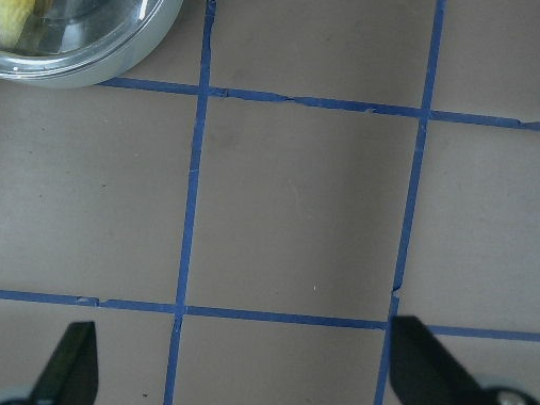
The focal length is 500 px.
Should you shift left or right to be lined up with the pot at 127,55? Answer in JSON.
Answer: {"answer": "left"}
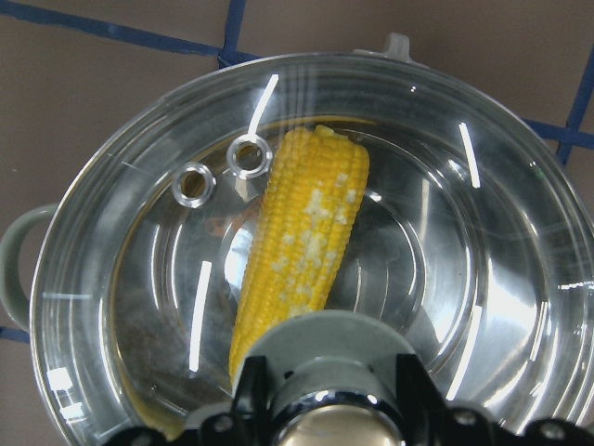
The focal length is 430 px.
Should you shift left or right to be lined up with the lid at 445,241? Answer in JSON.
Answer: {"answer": "right"}
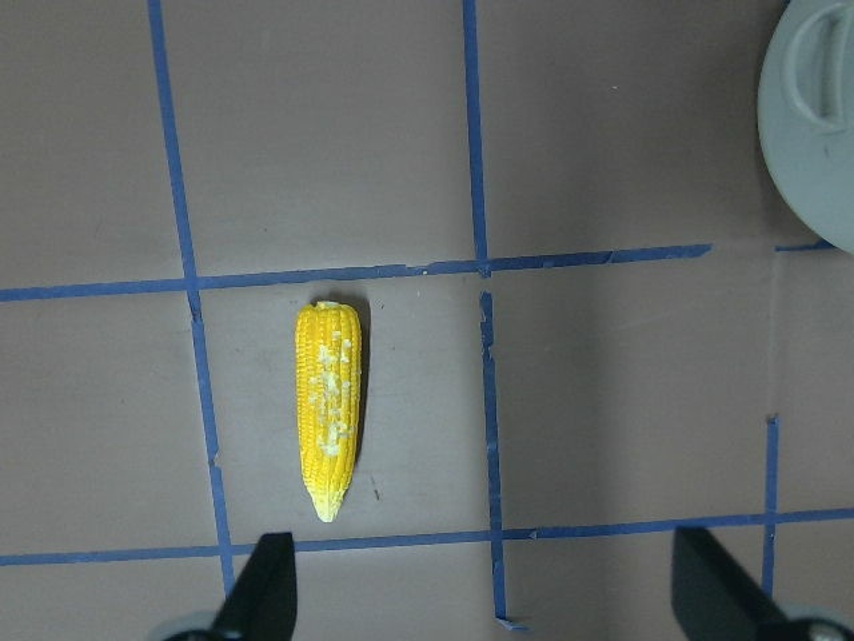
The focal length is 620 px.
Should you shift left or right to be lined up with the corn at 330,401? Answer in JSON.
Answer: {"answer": "left"}
